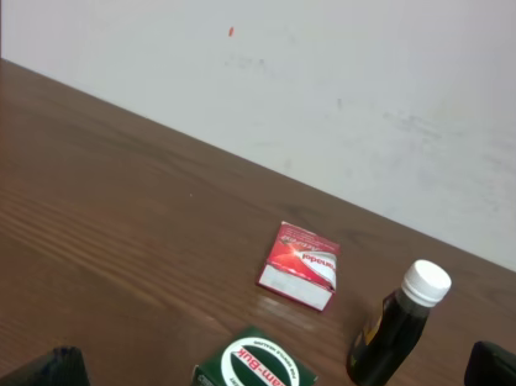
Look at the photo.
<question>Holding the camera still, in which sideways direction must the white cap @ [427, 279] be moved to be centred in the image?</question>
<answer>Left</answer>
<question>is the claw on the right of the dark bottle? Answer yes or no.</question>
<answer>No</answer>
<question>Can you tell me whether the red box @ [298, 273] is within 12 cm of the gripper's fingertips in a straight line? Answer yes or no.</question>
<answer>No</answer>
